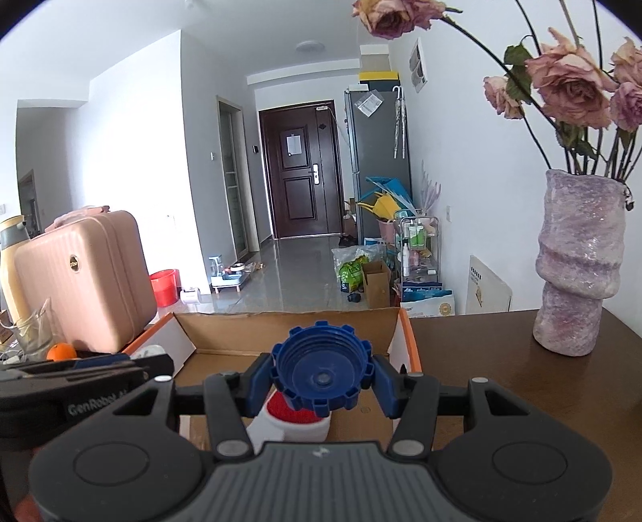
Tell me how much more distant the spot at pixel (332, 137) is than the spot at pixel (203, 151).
Around 4.8 feet
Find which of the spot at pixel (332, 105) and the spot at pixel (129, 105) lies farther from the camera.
The spot at pixel (332, 105)
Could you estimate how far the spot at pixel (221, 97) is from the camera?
Around 9.3 feet
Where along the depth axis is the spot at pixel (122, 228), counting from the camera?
Around 1.4 feet
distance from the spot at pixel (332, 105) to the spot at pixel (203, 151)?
Around 7.5 feet
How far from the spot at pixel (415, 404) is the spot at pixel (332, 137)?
Around 15.2 feet
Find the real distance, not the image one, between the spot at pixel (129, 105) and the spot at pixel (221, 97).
Around 3.7 feet
